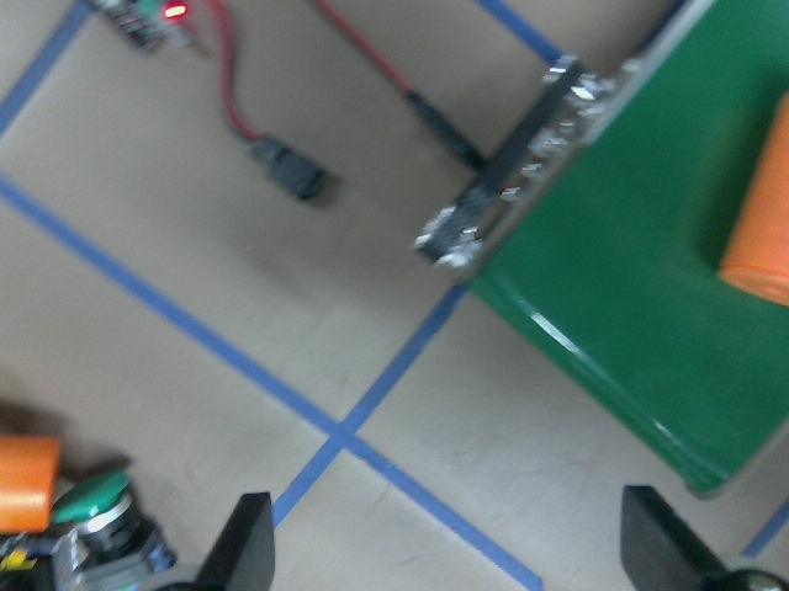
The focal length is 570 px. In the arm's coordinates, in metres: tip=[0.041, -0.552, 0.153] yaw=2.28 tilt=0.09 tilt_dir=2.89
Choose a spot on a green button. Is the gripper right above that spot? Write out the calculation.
Green button: pixel (94, 495)
Where the gripper would land: (401, 382)
Error right in the image ≈ -0.157 m
Error up in the image ≈ -0.047 m
Image right, in the arm's axes = (cos(yaw), sin(yaw)) = (cos(2.28), sin(2.28)) = (-0.651, 0.759)
Image up, in the arm's axes = (-sin(yaw), cos(yaw)) = (-0.759, -0.651)
Move = error right · image right + error up · image up = -0.157 · (-0.651, 0.759) + (-0.047) · (-0.759, -0.651) = (0.138, -0.089) m
Target = tip + move = (0.041, -0.552) + (0.138, -0.089) = (0.179, -0.641) m
Distance to move = √(0.138² + (-0.089)²) = 0.164 m
Lined up (within 0.02 m)? 0.164 ≥ 0.02, so no
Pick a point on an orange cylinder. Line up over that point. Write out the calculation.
Orange cylinder: pixel (28, 458)
Where the gripper would land: (401, 382)
Error right in the image ≈ -0.183 m
Error up in the image ≈ -0.024 m
Image right, in the arm's axes = (cos(yaw), sin(yaw)) = (cos(2.28), sin(2.28)) = (-0.651, 0.759)
Image up, in the arm's axes = (-sin(yaw), cos(yaw)) = (-0.759, -0.651)
Move = error right · image right + error up · image up = -0.183 · (-0.651, 0.759) + (-0.024) · (-0.759, -0.651) = (0.137, -0.123) m
Target = tip + move = (0.041, -0.552) + (0.137, -0.123) = (0.178, -0.675) m
Distance to move = √(0.137² + (-0.123)²) = 0.184 m
Lined up already (within 0.02 m)? 0.184 ≥ 0.02, so no
